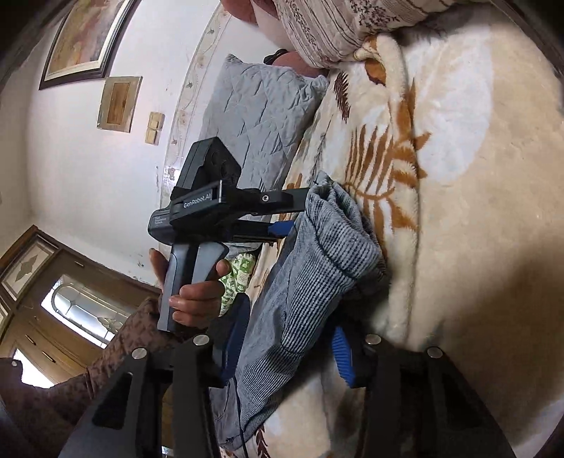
- Give the depth of the grey quilted pillow @ <261, 116> relative to the camera. I need it in inches. Leave out the unit.
= 20.5
- From the camera's point of view, is point <195, 137> or point <450, 285> farther away?
= point <195, 137>
- How much deeper does point <251, 177> sit in the image than point <389, 295>, in inches? Leave out the unit.
= 19.9
- What is the distance between the camera and point <455, 185>, in inches? Leave out the unit.
= 2.6
- What distance is point <153, 200> from the camera at, in inches? Leave out the unit.
= 41.6
- What's the camera depth reading for point <235, 97>, in inches? Leave out the unit.
= 20.5
